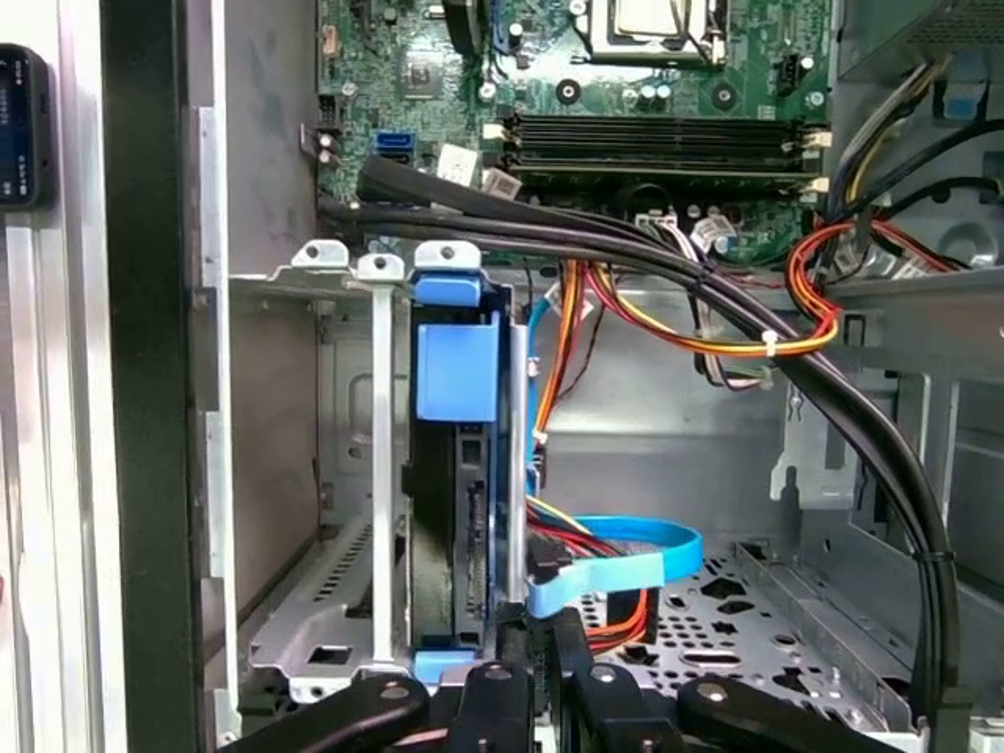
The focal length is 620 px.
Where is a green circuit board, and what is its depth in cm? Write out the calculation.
Position in the image: (392, 74)
Edges: (322, 100), (827, 100)
Apparent size = 827 - 322 = 505 px
Actual size ≈ 23.9 cm
Depth = focal length · actual size / apparent size = 620 · 23.9 / 505 = 29.3 cm
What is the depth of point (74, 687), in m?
0.34
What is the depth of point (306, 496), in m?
0.29
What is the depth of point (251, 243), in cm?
23.2
